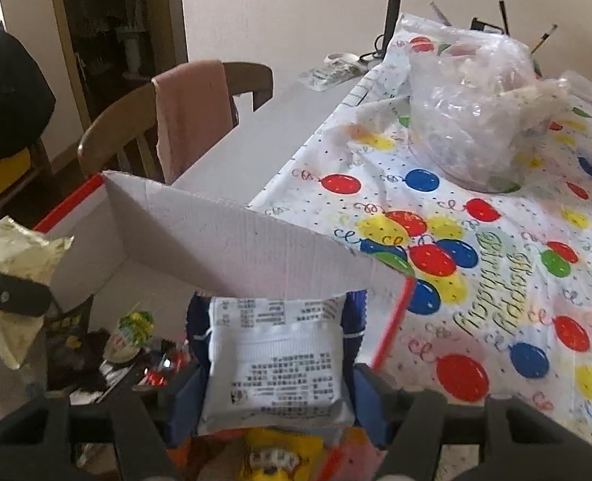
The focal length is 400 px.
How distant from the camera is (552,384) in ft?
0.967

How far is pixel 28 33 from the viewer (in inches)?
54.78

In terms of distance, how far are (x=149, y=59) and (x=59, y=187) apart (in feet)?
4.768

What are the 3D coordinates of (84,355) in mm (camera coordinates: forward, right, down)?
(270, -163, 86)

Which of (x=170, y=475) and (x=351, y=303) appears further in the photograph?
(x=351, y=303)

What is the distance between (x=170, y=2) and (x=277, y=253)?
258.3cm

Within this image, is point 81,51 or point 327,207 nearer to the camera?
point 327,207

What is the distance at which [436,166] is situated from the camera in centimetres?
51.1

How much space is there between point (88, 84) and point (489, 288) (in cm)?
319.2

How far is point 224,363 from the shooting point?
5.39 inches

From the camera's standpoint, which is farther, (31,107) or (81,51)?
(81,51)

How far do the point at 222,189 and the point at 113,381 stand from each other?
28.1 cm

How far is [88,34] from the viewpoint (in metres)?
2.529

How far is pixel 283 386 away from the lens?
0.132 meters

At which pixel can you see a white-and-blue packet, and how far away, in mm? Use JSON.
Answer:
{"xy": [277, 363], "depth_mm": 137}

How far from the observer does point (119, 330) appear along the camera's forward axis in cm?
29.0

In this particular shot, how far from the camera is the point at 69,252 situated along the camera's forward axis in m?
0.313

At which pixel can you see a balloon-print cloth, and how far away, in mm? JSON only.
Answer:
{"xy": [530, 261], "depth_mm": 406}

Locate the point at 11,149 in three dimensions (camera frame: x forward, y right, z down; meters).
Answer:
(1.387, -1.212, -0.423)
